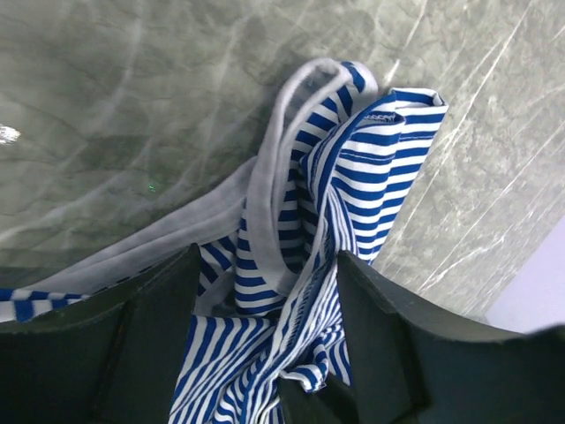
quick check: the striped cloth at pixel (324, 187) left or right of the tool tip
right
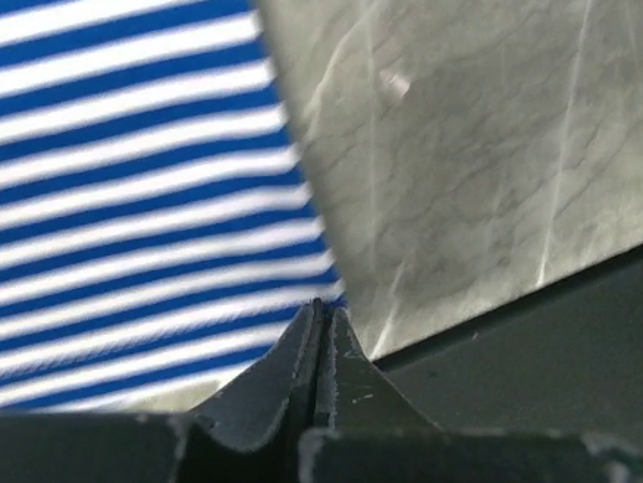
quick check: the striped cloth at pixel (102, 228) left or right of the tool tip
left
